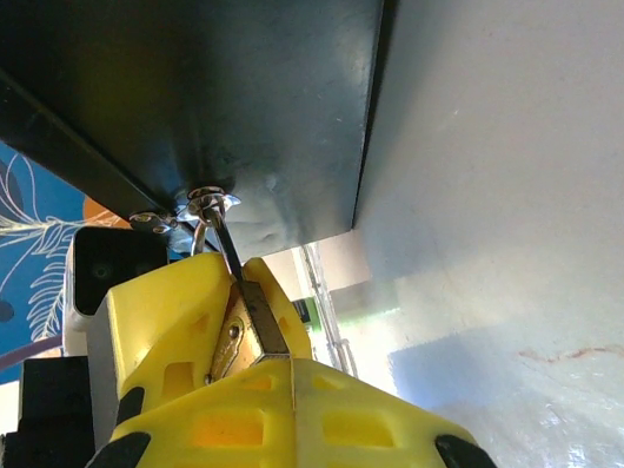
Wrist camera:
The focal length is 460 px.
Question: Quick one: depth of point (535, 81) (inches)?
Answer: 3.3 inches.

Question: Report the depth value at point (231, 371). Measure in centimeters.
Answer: 12.3 centimeters.

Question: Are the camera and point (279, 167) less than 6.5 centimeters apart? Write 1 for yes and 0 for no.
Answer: 0

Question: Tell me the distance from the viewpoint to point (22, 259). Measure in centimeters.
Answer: 73.7 centimeters.

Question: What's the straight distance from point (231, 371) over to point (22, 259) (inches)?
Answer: 30.1 inches.

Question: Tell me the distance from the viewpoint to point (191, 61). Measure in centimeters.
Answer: 9.8 centimeters.

